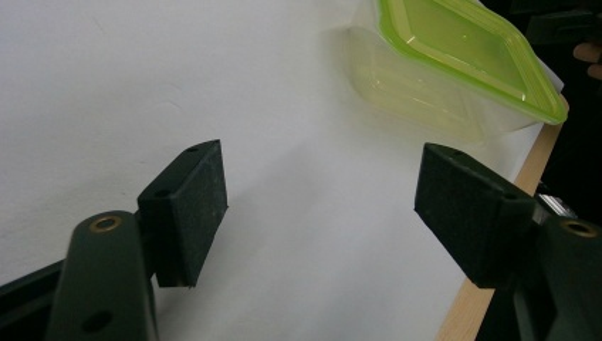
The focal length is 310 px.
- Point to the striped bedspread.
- Striped bedspread not found
